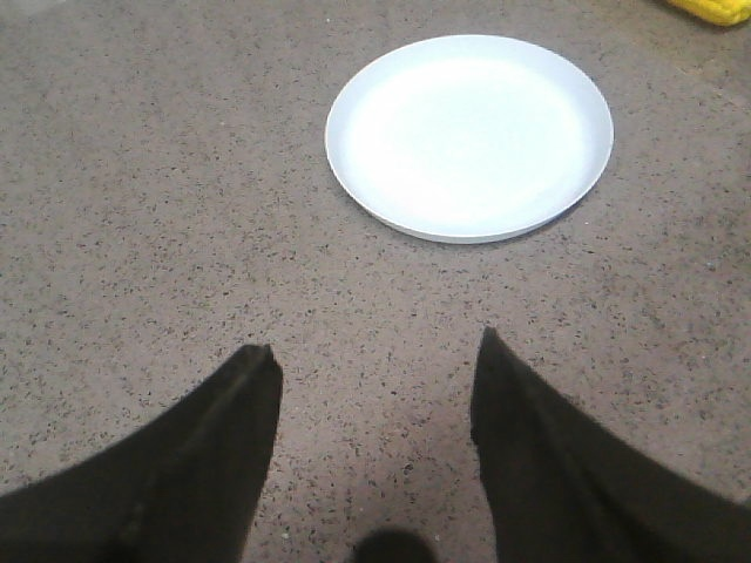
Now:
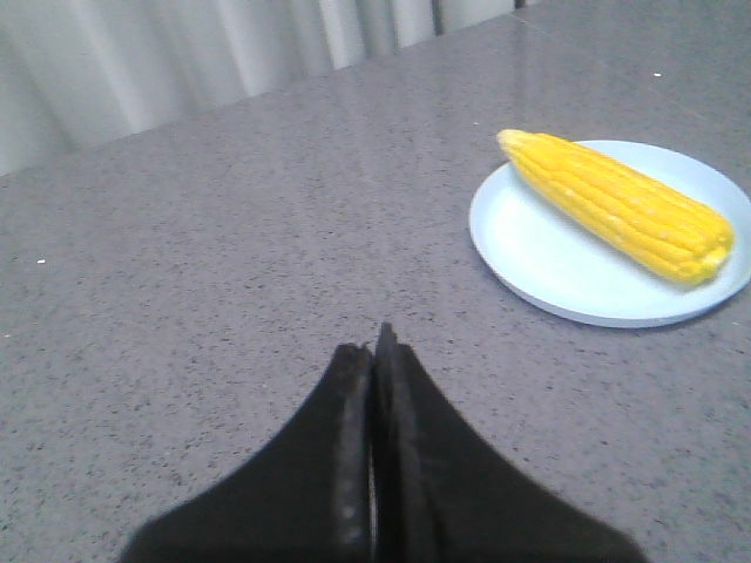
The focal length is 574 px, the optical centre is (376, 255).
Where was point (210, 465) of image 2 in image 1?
[62, 458]
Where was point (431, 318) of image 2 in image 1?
[292, 257]
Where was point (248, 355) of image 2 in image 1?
[92, 326]
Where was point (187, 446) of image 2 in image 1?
[33, 442]
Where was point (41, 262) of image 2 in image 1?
out of view
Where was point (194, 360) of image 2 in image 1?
[28, 341]
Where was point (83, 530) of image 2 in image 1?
out of view
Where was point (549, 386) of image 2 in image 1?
[413, 313]
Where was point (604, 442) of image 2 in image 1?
[468, 365]
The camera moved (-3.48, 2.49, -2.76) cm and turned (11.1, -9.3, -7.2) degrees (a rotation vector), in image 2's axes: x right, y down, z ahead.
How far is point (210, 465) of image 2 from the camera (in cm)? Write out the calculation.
Match in image 1: (62, 458)
Lens distortion: small
With the camera's turn undone = (62, 458) rotated by (-11.1, 9.3, 7.2) degrees = (125, 535)
Shift in x = 125 - 210 = -85 px
Pixels from centre = 125 - 376 = -251 px
Depth = (focal length * move right - pixels from centre * move ahead) / shift = (574 * (-3.48) - (-251) * (-2.76)) / (-85) = (-1997.52 - 692.76) / (-85) = -2690.28 / (-85) = 31.7 cm
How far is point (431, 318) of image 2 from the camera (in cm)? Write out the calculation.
Match in image 1: (292, 257)
Lens distortion: small
With the camera's turn undone = (292, 257) rotated by (-11.1, 9.3, 7.2) degrees = (378, 364)
Shift in x = 378 - 431 = -53 px
Pixels from centre = 378 - 376 = 2 px
Depth = (focal length * move right - pixels from centre * move ahead) / shift = (574 * (-3.48) - 2 * (-2.76)) / (-53) = (-1997.52 - (-5.52)) / (-53) = -1992 / (-53) = 37.6 cm
